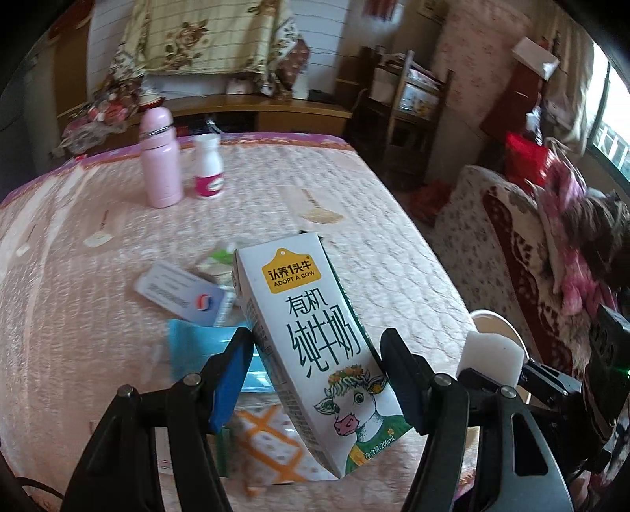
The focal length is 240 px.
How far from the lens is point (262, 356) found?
0.380 feet

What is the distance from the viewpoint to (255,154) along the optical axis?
0.519m

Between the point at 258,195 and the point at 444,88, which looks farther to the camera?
the point at 444,88

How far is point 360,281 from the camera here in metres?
0.321

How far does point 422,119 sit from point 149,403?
1690 millimetres

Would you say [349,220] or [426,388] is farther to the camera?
[349,220]

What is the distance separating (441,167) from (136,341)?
5.859 ft

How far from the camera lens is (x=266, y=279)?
109 mm

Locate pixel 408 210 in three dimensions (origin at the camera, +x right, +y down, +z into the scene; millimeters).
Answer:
(563, -359, 1339)

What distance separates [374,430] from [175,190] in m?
0.418

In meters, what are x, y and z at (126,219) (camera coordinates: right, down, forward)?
(-0.324, -0.088, 0.317)

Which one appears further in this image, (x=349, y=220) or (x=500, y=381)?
(x=349, y=220)

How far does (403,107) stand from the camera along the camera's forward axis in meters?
1.130

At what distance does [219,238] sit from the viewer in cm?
32.4

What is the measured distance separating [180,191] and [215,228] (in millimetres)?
114

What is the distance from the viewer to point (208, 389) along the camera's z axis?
7.0cm

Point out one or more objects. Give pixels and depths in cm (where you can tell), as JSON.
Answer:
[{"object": "floral sofa", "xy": [524, 236]}, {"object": "pink bottle", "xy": [160, 166], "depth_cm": 29.2}, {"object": "pink label", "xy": [207, 184], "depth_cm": 35.6}]

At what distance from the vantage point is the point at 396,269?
34.9 centimetres
